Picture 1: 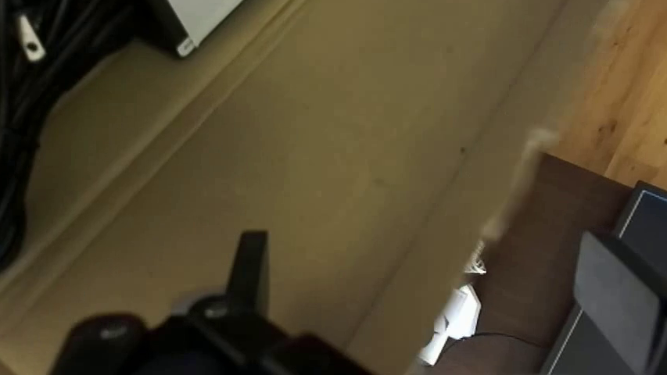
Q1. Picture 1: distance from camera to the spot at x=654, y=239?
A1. The camera is 1188 mm from the spot at x=654, y=239.

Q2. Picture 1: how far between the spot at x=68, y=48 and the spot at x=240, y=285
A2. My estimate is 132 mm.

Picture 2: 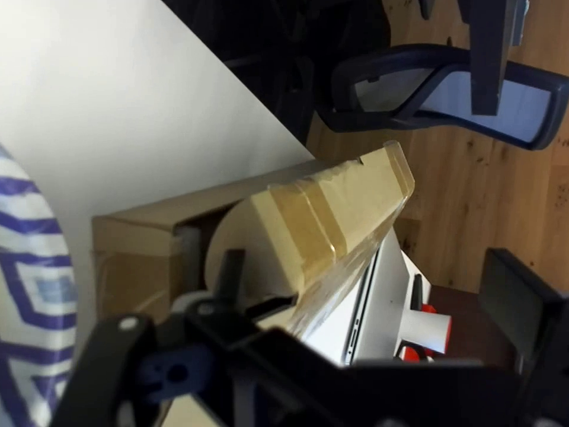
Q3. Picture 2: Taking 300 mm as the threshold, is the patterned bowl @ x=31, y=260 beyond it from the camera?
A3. no

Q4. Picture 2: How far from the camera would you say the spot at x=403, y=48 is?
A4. 1224 mm, roughly.

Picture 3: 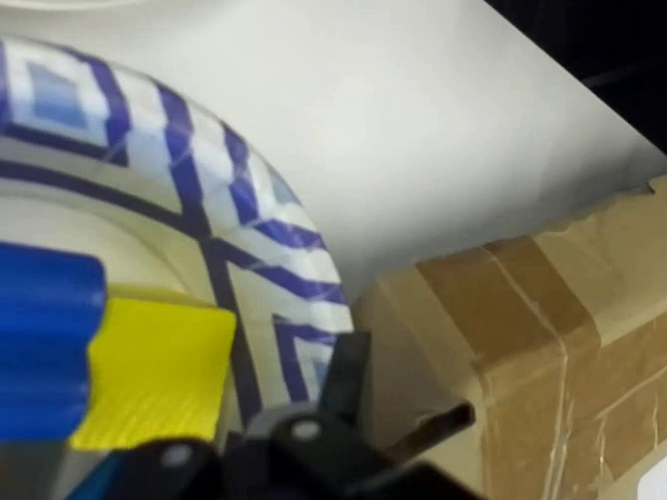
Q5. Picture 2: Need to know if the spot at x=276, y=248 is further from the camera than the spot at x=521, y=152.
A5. no

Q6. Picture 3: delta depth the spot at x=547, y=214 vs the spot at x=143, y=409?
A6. Approximately 129 mm.

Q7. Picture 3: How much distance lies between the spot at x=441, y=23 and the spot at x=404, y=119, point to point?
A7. Close to 36 mm.

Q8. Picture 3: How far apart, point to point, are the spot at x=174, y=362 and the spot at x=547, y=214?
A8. It comes to 175 mm.

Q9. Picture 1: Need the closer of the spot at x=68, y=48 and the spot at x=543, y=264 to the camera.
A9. The spot at x=68, y=48 is closer.

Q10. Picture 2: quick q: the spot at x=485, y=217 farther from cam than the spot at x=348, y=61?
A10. yes

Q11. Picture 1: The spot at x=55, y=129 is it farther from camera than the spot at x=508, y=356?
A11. no

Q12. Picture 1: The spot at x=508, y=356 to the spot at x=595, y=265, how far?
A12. Roughly 1231 mm.

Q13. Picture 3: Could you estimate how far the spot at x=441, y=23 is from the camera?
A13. It's about 240 mm away.

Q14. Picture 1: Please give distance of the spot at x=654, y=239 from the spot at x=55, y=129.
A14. Close to 1229 mm.

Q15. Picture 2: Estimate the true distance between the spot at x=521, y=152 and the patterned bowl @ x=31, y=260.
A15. My estimate is 2070 mm.

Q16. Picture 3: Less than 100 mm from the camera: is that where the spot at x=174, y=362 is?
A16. no

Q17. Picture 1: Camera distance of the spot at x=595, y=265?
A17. Estimated at 153 mm.

